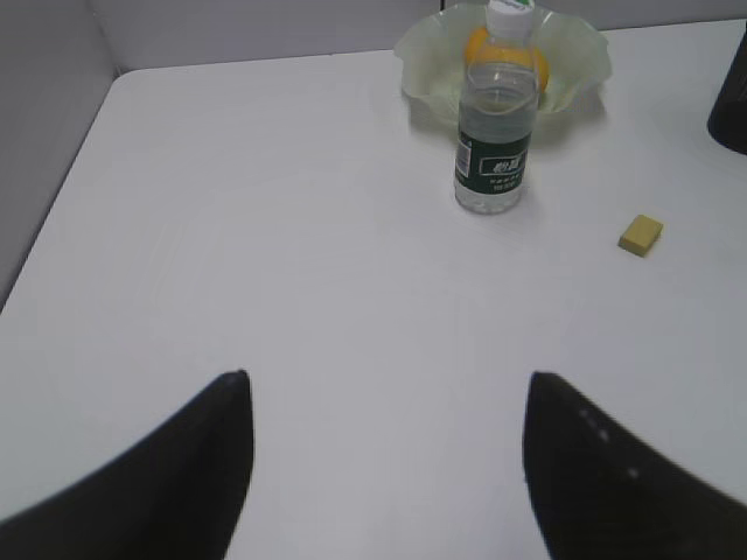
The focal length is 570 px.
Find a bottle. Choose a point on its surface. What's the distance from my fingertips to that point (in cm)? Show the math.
Where the fingertips would meet: pixel (384, 410), depth ≈ 12.0 cm
Bottle: pixel (496, 118), depth ≈ 42.6 cm
Ahead = object depth - fingertip depth = 42.6 - 12.0 = 30.6 cm
Right of the fingertips ≈ 8.9 cm
Down from the fingertips ≈ -13.6 cm
Straight-line distance = √(ahead² + right² + down²) = √(30.6² + 8.9² + (-13.6)²) = 34.6 cm
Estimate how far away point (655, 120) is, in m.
0.570
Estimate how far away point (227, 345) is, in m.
0.421
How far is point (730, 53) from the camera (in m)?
0.642
